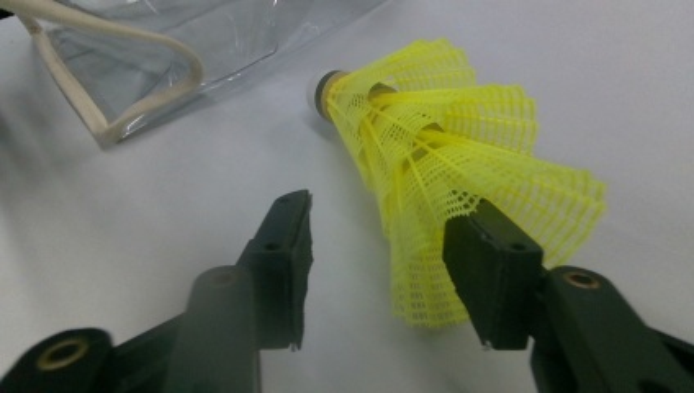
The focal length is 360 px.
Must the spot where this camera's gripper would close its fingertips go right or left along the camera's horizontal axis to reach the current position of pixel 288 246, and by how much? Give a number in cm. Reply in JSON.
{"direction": "left", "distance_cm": 2.1}

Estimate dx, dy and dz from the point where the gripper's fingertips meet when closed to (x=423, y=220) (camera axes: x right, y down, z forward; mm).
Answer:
(12, 0, -16)

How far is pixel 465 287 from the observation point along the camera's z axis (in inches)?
3.26

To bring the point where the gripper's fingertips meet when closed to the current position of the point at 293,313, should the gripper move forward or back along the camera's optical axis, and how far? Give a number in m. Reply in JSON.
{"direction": "back", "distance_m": 0.039}

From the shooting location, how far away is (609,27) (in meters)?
0.21

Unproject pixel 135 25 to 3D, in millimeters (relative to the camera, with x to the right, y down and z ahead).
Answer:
(-182, -147, 304)

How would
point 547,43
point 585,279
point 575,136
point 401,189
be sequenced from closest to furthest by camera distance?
point 585,279, point 401,189, point 575,136, point 547,43

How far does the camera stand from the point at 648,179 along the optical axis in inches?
5.78

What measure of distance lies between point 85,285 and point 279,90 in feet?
0.47

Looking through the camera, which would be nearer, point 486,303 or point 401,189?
point 486,303

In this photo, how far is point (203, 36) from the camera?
270 millimetres

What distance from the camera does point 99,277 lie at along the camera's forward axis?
153mm

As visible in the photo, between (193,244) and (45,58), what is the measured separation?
0.750 feet

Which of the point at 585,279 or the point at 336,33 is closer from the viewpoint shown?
the point at 585,279

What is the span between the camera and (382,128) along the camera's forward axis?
12.5cm

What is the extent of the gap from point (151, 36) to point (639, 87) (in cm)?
24.5

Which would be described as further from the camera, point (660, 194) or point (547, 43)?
point (547, 43)

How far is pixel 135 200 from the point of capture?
178 mm

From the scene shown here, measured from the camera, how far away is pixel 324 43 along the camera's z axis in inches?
9.65

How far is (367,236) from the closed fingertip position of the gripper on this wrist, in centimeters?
3.7

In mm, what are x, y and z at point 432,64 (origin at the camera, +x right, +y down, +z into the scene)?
(32, -49, 132)

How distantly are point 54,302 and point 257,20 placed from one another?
0.749ft

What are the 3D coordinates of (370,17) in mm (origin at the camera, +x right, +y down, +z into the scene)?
(18, -131, 259)

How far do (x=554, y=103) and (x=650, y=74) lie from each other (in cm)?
5.5

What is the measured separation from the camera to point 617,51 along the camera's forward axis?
0.20 meters

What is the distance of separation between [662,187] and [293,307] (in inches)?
6.23

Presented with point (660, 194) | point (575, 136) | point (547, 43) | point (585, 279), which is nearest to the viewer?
point (585, 279)
